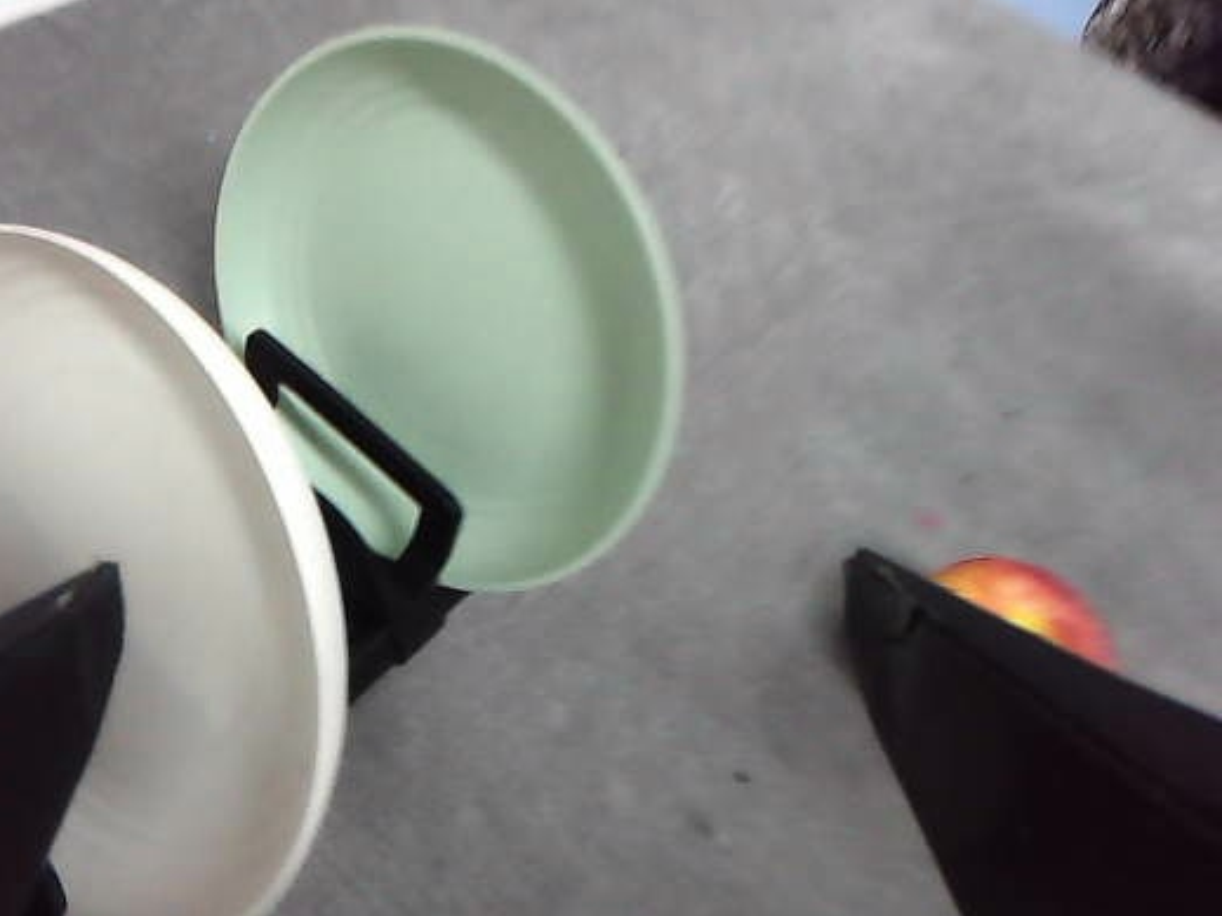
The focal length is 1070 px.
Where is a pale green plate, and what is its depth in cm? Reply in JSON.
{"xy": [434, 227], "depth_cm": 38.0}
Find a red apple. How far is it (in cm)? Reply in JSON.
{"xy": [1020, 592], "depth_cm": 38.5}
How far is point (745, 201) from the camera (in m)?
0.595
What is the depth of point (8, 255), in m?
0.296
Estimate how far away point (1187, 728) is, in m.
0.088
